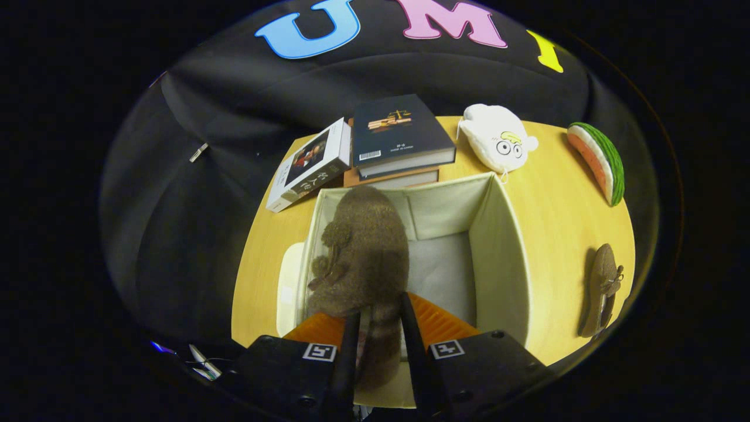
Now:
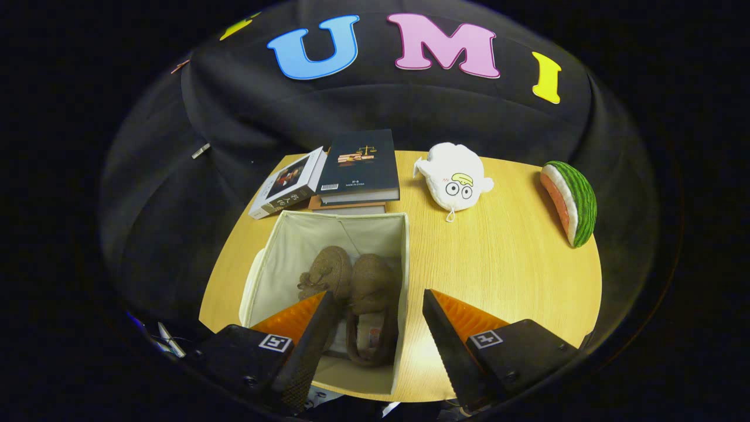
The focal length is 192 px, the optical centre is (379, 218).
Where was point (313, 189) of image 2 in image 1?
[346, 162]
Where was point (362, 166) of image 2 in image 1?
[402, 129]
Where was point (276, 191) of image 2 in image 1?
[297, 174]
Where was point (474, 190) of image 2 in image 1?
[523, 148]
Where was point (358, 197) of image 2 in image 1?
[407, 163]
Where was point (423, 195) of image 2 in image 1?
[467, 158]
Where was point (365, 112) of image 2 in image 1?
[378, 83]
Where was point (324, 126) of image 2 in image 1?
[335, 103]
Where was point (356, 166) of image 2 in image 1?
[394, 130]
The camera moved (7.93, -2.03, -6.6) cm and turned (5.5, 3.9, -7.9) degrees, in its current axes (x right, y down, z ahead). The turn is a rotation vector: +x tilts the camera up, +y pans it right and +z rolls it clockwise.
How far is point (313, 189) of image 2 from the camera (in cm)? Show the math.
Same point in image 1: (346, 162)
Lens distortion: too large to triangulate
Depth ≈ 41.0 cm
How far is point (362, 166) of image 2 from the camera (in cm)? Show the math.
Same point in image 1: (402, 129)
Lens distortion: too large to triangulate
Depth ≈ 40.5 cm
